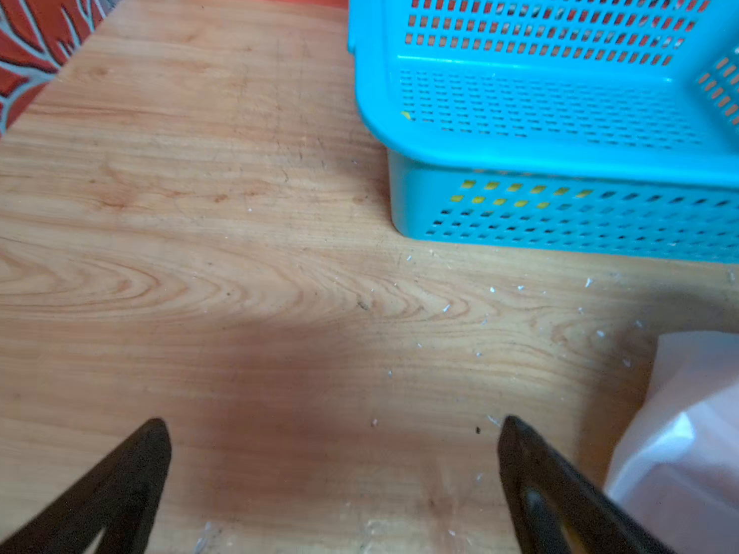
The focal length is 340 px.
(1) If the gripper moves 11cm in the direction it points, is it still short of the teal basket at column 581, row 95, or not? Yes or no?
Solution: Yes.
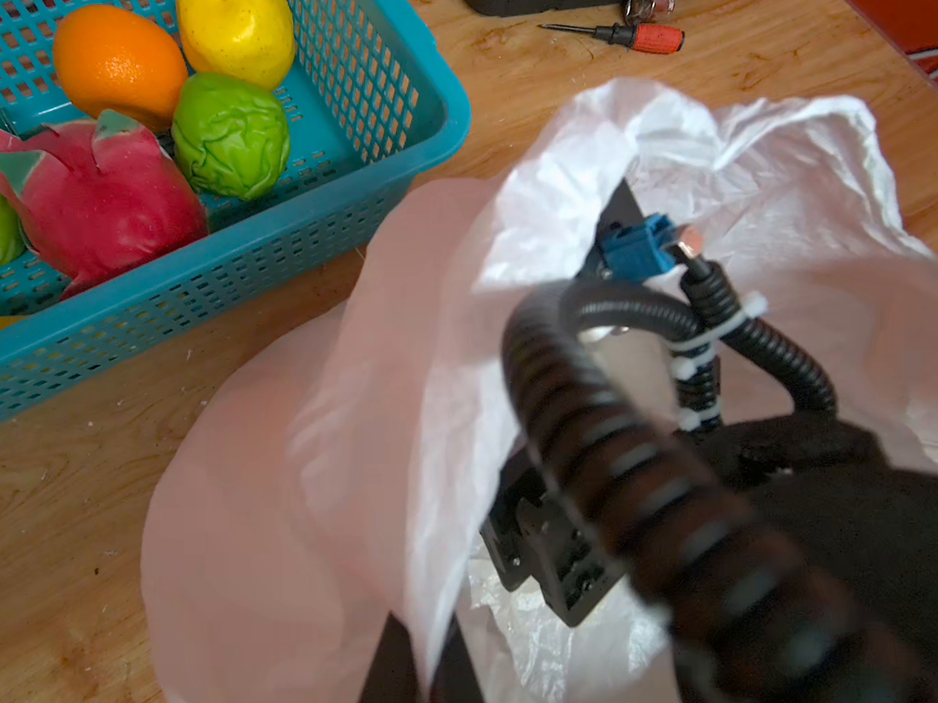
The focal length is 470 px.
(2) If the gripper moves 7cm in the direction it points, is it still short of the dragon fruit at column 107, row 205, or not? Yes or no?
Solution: Yes.
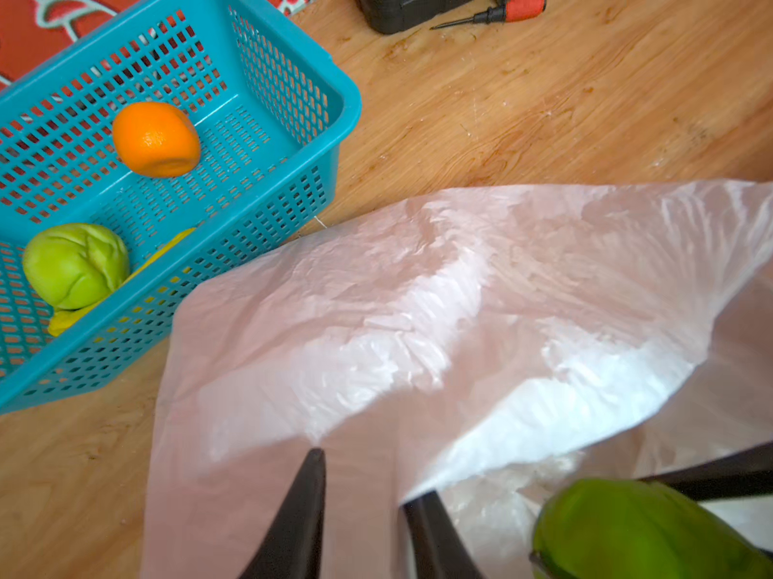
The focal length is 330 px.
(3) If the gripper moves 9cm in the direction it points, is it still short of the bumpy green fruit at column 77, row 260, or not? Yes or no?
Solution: Yes.
